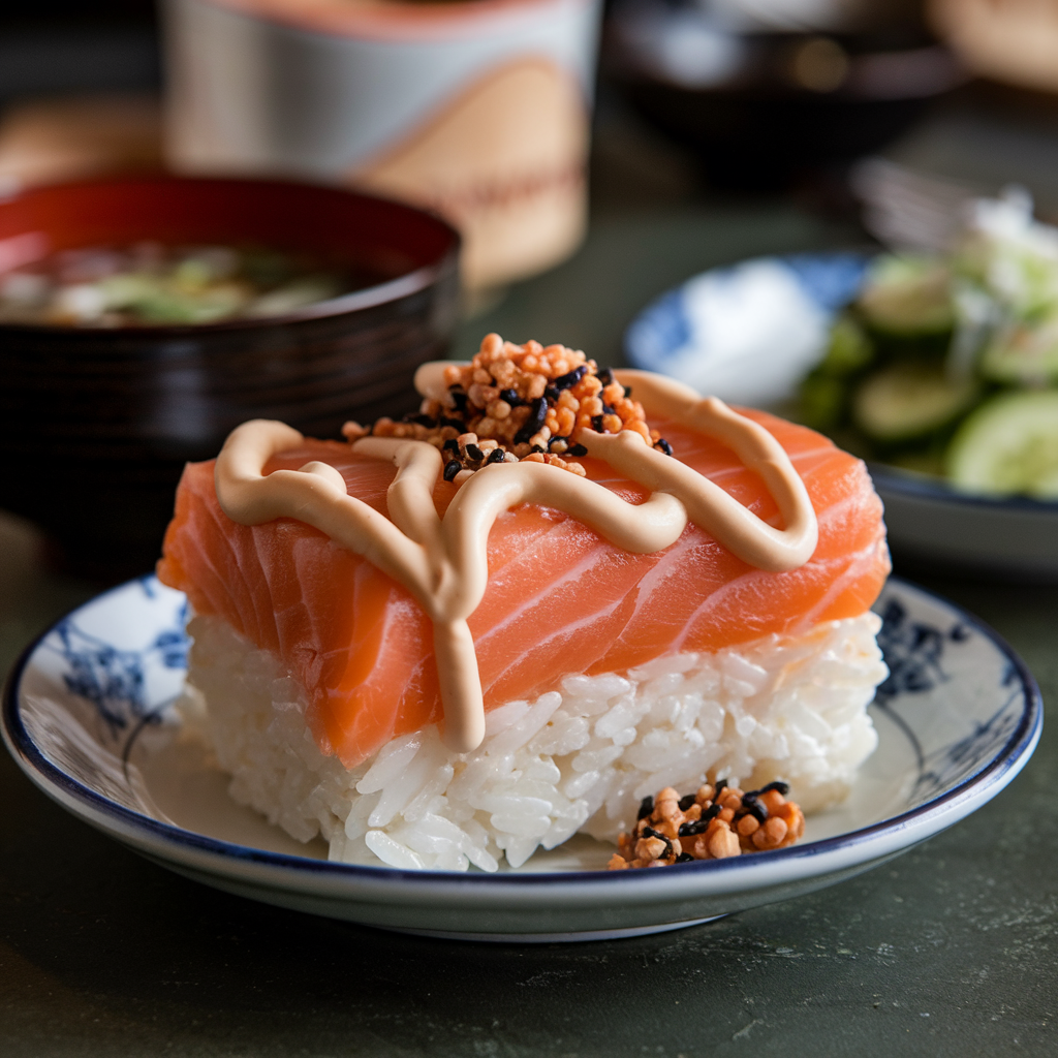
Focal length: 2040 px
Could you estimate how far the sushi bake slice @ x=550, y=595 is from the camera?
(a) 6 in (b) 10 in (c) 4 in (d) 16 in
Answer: b
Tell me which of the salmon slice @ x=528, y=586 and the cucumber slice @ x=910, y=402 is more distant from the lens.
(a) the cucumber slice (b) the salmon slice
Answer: a
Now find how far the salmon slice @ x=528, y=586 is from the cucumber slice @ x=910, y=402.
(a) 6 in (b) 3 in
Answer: a
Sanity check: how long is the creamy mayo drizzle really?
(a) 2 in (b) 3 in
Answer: b
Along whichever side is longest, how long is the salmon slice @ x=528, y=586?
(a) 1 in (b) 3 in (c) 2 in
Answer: b
